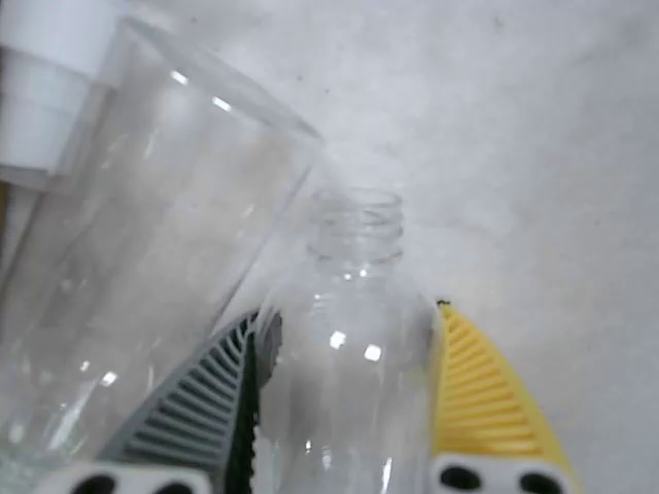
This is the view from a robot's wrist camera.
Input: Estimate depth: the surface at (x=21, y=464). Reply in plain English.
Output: It's about 0.153 m away.
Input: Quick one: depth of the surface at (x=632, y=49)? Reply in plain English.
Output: Its depth is about 0.103 m.
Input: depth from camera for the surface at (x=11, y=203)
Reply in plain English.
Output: Close to 0.128 m.
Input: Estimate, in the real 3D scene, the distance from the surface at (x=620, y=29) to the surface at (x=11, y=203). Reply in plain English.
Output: It comes to 0.157 m.
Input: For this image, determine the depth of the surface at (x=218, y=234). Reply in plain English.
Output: About 0.124 m from the camera.
